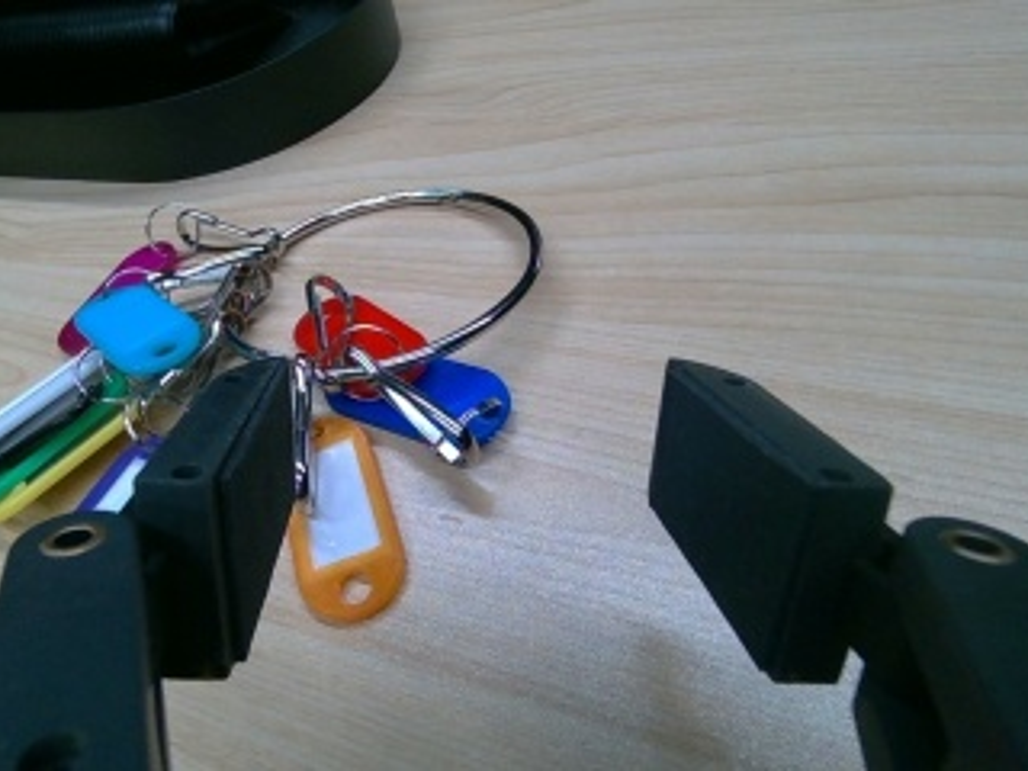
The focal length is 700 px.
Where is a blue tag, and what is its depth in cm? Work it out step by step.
Location: (146, 335)
Endpoints: (107, 361), (166, 302)
Span in pixels = √((166 − 107)² + (361 − 302)²) = 83 px
Real span ≈ 2.1 cm
Distance = focal length × real span ÷ span in pixels = 700 × 2.1 ÷ 83 = 17.7 cm
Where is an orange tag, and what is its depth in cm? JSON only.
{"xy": [345, 538], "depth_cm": 14.0}
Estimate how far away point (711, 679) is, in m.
0.11
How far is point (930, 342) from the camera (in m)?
0.14
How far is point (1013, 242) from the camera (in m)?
0.16
